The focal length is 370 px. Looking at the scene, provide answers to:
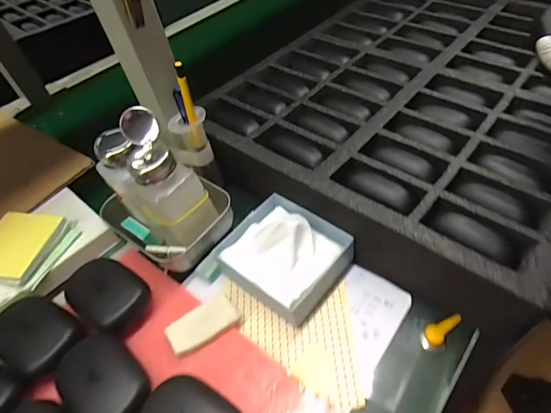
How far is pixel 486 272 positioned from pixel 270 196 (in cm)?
23.4

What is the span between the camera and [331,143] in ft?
1.34

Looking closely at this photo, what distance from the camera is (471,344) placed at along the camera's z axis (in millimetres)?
326

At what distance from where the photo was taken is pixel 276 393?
0.33m

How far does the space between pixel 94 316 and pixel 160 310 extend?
0.06 m

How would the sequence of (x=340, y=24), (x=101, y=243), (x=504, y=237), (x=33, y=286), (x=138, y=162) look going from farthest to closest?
(x=340, y=24) → (x=101, y=243) → (x=33, y=286) → (x=138, y=162) → (x=504, y=237)

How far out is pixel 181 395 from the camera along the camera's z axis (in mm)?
297

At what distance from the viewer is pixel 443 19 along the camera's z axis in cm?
56.6

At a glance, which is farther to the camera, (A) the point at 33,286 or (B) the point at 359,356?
(A) the point at 33,286

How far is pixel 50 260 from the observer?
0.41 meters

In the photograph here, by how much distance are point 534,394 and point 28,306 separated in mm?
605

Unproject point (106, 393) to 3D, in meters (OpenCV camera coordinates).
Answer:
(-0.135, 0.151, 0.316)

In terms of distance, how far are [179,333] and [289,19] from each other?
0.77 m

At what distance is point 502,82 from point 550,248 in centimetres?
25.9

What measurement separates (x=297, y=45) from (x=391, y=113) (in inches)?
8.43

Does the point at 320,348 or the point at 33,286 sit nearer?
the point at 320,348

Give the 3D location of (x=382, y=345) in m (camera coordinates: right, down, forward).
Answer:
(0.100, 0.129, 0.337)

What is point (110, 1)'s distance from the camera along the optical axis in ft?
1.06

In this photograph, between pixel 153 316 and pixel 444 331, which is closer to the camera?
pixel 444 331

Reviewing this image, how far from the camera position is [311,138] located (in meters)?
0.42

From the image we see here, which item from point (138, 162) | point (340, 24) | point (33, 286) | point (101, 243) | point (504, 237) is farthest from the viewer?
point (340, 24)

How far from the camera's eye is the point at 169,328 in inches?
14.32

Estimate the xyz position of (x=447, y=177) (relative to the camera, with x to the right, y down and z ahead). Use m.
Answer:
(0.171, -0.029, 0.355)
